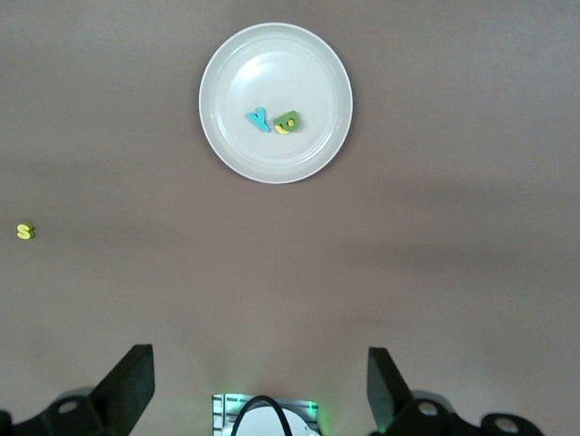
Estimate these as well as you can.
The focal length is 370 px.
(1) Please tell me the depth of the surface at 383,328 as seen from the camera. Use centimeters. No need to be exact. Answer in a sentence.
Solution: Along the camera's viewing axis, the surface at 383,328 is 60 centimeters out.
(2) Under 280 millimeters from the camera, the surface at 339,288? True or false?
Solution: false
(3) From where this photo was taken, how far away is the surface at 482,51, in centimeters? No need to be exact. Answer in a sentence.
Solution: From the lens, the surface at 482,51 is about 46 centimeters away.
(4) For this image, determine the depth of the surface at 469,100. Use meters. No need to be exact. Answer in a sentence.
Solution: Looking through the camera, the surface at 469,100 is about 0.48 meters away.
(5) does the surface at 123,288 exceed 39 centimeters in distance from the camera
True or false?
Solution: true
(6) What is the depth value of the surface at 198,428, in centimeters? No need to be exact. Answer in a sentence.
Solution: Looking through the camera, the surface at 198,428 is about 70 centimeters away.
